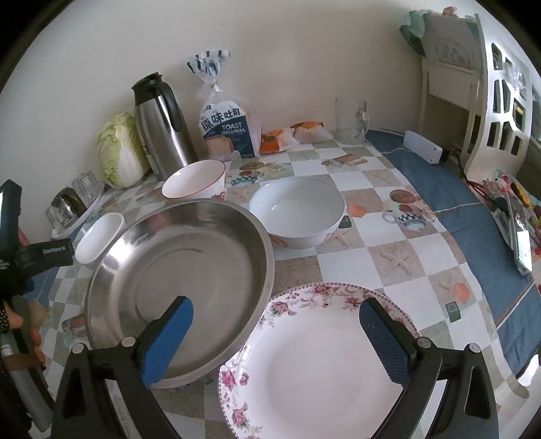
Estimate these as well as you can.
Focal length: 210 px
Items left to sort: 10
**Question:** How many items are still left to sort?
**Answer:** 10 items

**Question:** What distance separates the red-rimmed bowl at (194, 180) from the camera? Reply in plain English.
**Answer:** The red-rimmed bowl at (194, 180) sits 35.5 centimeters from the camera.

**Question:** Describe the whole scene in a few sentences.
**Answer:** A table with a checked, shell-patterned cover holds a wide metal basin, a plate with a floral rim and several bowls. Behind them are a pale green cabbage, a metal flask, a tied bag, orange packets and a clear glass vessel against a plain wall. Black gripper parts with blue pads come in from the bottom, and a white chair and some cables are on the right.

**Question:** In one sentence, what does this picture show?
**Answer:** A gripper reaches over a table set with a large metal basin, a floral plate, bowls, a cabbage and other kitchen things.

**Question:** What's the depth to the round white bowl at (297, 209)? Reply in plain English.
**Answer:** The round white bowl at (297, 209) has a depth from the camera of 27.4 centimeters.

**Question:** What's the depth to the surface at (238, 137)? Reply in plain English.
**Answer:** Looking through the camera, the surface at (238, 137) is about 42.7 centimeters away.

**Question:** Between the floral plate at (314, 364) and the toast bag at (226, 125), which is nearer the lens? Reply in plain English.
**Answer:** Comparing the toast bag at (226, 125) and the floral plate at (314, 364), the smaller distance from the camera belongs to the floral plate.

